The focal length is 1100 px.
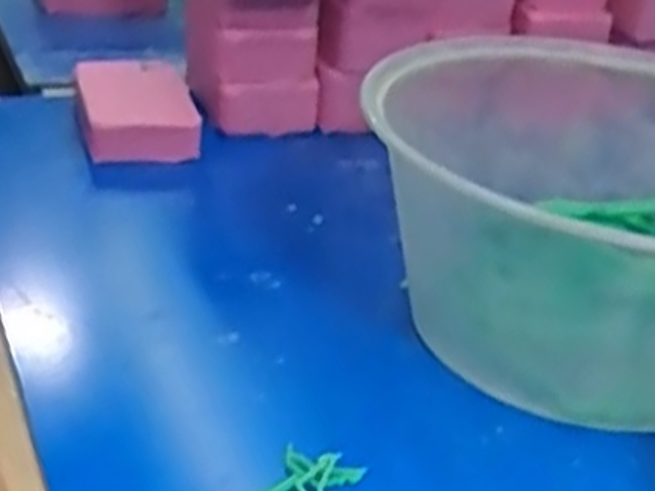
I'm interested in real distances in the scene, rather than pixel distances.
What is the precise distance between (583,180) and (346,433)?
0.161 meters

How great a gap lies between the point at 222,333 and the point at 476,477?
0.098 m

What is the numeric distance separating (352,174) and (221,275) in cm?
10.9

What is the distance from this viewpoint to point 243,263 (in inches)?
15.45

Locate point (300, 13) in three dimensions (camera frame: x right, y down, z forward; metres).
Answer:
(-0.011, -0.100, 0.472)

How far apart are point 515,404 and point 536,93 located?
13.5cm

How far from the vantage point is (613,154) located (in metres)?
0.414

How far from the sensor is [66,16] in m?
0.637

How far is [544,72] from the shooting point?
1.344ft

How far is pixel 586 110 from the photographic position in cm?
41.2

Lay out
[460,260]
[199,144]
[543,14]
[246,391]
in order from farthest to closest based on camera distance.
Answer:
[543,14] > [199,144] > [460,260] > [246,391]

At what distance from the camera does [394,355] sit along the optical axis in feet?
1.165

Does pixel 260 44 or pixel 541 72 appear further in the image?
pixel 260 44

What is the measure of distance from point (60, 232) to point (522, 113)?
177 mm

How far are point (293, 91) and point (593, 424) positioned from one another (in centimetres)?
23.1

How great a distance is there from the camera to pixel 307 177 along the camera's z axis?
0.467 meters

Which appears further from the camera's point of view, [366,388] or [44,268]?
[44,268]

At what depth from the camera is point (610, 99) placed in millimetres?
409

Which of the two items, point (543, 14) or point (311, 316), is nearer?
point (311, 316)

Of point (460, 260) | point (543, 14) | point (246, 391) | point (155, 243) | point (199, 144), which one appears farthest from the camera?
point (543, 14)

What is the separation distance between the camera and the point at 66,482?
0.918 feet

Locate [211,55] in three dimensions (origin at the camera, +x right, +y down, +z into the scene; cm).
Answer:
(-5.0, -8.2, 47.7)

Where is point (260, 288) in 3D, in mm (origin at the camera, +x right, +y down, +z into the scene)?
(-23, 15, 381)
